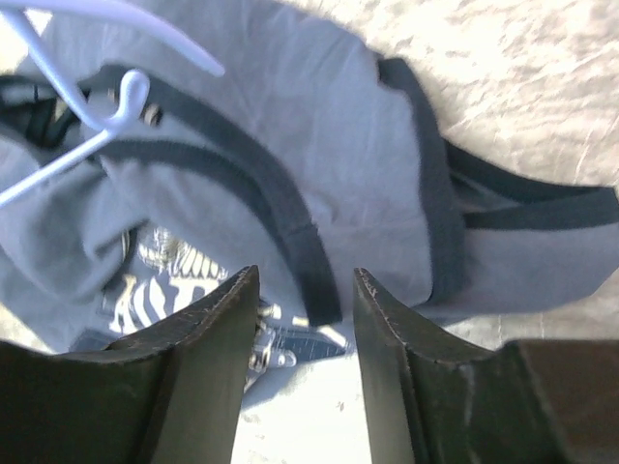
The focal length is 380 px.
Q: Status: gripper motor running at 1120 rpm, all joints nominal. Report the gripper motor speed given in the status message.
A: The gripper motor is running at 1120 rpm.
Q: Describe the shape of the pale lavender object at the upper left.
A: It is made of slender, curved rods, with a rounded hook-like bend where they meet.
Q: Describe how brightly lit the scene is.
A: The scene is brightly lit, with the pale speckled surface looking washed out in places.
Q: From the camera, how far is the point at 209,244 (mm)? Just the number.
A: 191
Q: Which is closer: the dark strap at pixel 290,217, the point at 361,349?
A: point at 361,349
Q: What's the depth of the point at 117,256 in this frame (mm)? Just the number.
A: 231
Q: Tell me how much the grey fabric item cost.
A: Can't tell its price from a photo.
